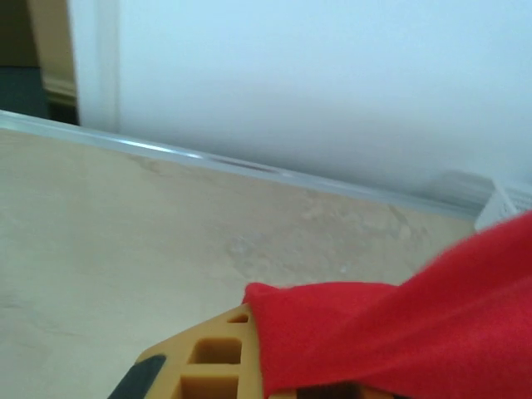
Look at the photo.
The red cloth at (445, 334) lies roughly 5.1cm from the fingertips.
